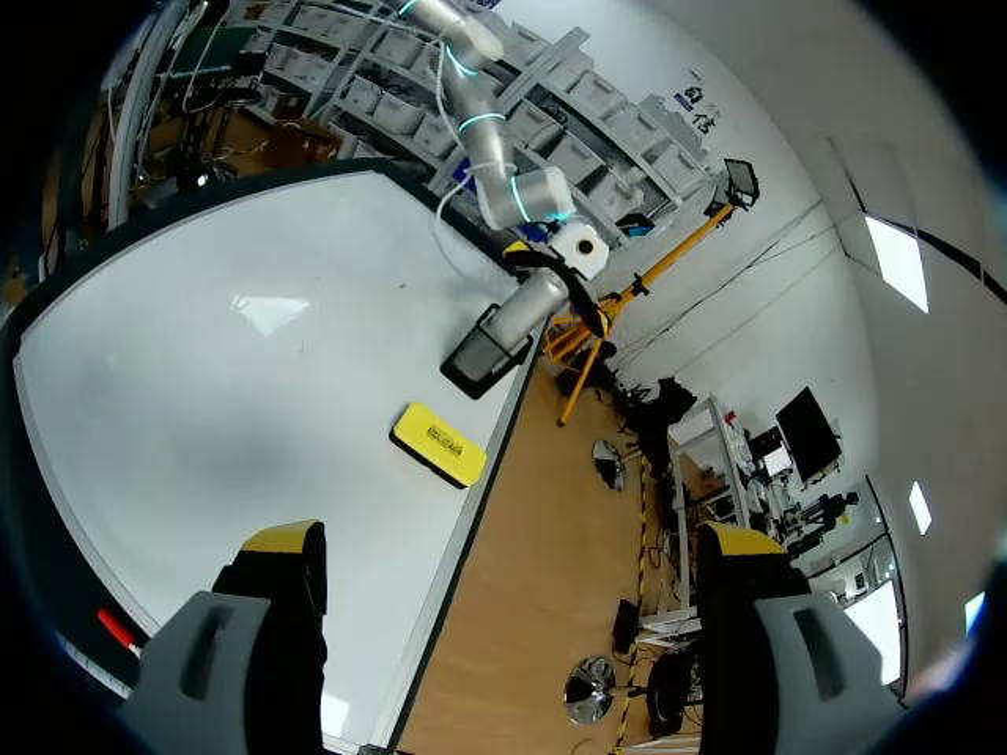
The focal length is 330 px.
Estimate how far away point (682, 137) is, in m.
1.380
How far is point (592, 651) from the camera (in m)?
1.173
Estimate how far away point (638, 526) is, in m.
1.953
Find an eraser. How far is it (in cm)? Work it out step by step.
Pixel: (439, 441)
Endpoints: (398, 416), (481, 476)
Size in the image = sqrt((481 - 398)^2 + (476 - 416)^2) = 102 px
Actual size ≈ 11.4 cm
Depth = focal length * actual size / size in the image = 330 * 11.4 / 102 = 36.9 cm
